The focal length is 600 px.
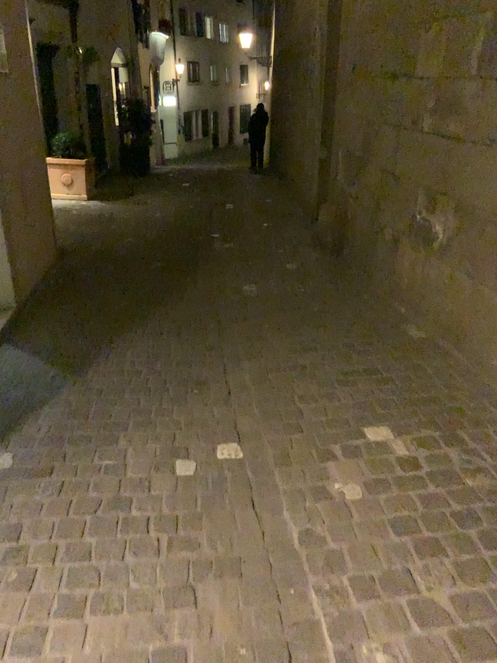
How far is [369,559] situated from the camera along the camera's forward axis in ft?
6.19

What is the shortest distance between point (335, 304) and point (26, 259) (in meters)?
2.13

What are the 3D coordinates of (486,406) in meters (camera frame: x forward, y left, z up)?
(2.74, -1.07, -0.34)

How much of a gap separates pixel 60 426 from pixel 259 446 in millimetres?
853

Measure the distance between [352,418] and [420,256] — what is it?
137cm

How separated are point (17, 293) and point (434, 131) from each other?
8.95 ft

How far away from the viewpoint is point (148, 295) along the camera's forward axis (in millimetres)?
4228

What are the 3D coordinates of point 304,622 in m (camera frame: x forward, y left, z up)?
(1.68, -0.15, -0.80)

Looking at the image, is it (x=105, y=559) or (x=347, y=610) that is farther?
(x=105, y=559)

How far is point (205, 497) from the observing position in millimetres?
2180

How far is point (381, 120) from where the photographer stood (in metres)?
4.17

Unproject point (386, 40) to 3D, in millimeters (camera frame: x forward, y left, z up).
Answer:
(4026, -931, 1958)

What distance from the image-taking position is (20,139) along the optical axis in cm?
407

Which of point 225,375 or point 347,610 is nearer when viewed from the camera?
point 347,610

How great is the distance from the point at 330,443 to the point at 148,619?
1.08 meters

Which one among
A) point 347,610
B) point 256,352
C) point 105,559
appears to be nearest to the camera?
point 347,610

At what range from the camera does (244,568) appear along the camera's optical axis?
186 centimetres

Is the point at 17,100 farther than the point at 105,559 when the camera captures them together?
Yes

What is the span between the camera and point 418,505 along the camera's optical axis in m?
2.11

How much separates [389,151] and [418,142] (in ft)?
1.49

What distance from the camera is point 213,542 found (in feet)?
6.44

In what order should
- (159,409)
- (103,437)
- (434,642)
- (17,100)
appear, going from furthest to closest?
1. (17,100)
2. (159,409)
3. (103,437)
4. (434,642)

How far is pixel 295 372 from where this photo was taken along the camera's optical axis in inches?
123
